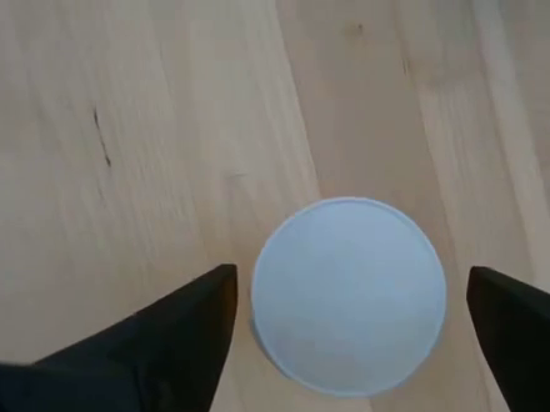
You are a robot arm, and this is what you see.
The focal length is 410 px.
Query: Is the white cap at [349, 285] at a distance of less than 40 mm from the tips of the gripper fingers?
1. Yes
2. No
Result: 1
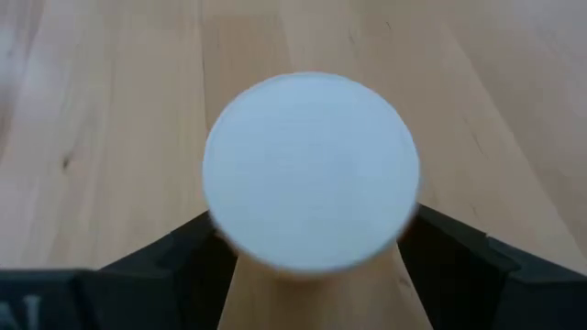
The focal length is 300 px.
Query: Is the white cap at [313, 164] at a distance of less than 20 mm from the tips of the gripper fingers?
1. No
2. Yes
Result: 1
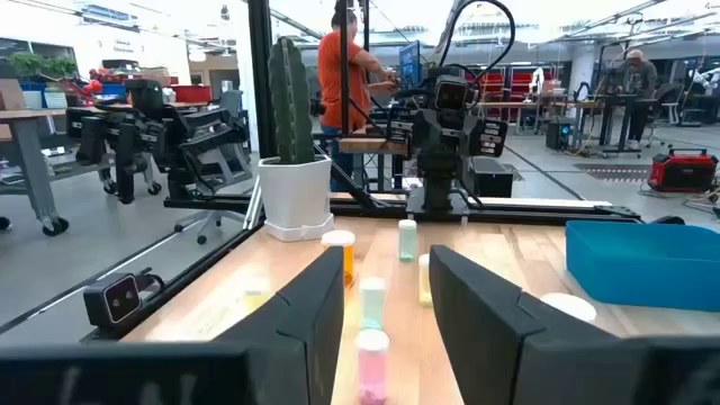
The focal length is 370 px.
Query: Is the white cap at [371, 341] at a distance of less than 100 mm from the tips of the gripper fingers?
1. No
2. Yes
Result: 1
